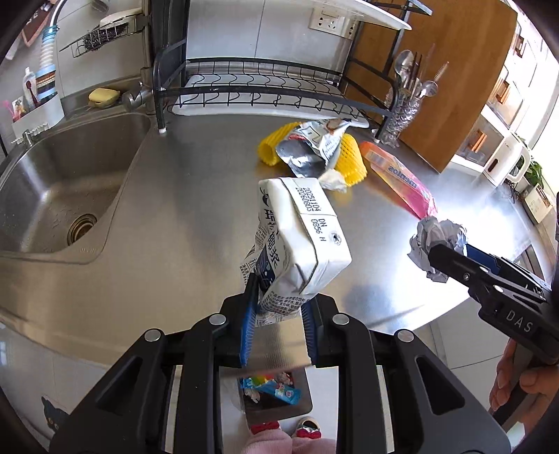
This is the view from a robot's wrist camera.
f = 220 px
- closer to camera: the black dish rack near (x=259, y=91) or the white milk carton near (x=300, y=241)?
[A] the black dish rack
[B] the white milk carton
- [B] the white milk carton
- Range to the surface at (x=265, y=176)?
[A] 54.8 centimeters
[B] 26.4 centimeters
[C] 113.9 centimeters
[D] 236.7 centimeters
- [B] 26.4 centimeters
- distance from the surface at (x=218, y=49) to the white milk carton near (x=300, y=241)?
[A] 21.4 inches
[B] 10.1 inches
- [A] 21.4 inches
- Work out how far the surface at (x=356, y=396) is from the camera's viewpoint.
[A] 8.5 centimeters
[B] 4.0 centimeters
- [B] 4.0 centimeters
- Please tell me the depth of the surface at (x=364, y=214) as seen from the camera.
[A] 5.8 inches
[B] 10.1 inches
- [B] 10.1 inches
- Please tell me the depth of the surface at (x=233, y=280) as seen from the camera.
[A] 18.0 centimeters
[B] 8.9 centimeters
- [A] 18.0 centimeters
